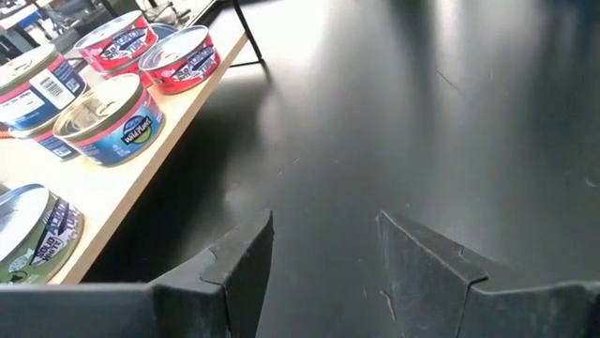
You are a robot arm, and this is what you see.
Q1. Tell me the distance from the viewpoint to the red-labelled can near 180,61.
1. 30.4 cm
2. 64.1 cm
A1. 1

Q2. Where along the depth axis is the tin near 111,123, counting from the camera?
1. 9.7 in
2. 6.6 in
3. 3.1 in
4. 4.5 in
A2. 1

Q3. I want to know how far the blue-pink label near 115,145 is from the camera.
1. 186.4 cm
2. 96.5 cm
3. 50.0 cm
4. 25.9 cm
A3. 4

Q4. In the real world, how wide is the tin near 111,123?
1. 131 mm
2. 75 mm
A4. 2

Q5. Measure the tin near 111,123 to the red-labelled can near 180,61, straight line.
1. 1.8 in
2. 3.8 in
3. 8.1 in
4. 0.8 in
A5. 2

